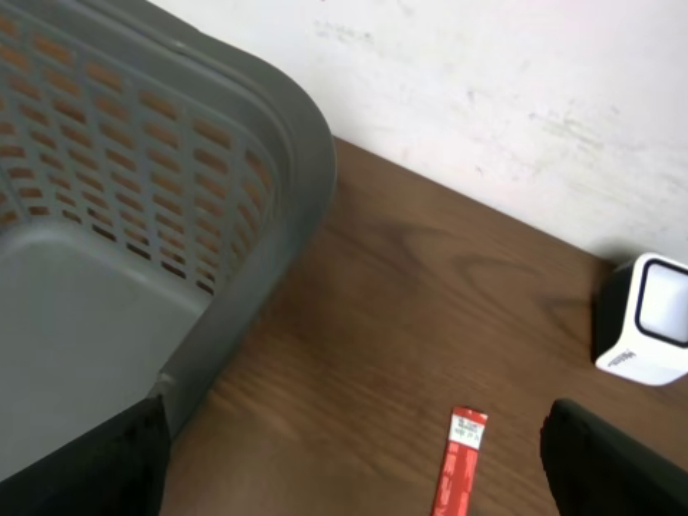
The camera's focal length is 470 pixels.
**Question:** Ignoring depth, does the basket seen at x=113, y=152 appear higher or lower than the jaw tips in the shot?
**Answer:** Higher.

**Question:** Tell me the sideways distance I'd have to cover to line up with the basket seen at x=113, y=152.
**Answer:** Left: 169 mm.

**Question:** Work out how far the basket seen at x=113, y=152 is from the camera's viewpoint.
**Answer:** 324 mm.

